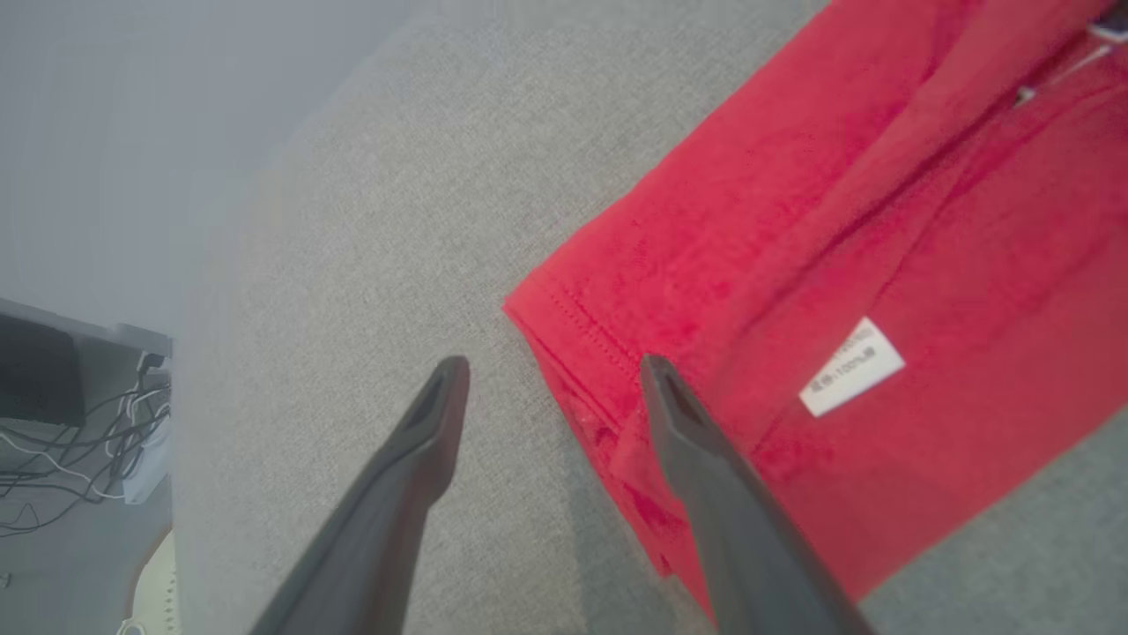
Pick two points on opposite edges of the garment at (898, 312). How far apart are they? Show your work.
Actual size ≈ 13.2 cm
Edges: (740, 88), (1019, 483)
Apparent size = √((1019 - 740)² + (483 - 88)²) = 484 px
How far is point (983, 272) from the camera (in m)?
0.106
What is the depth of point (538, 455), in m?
0.145
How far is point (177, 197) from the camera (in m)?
0.549
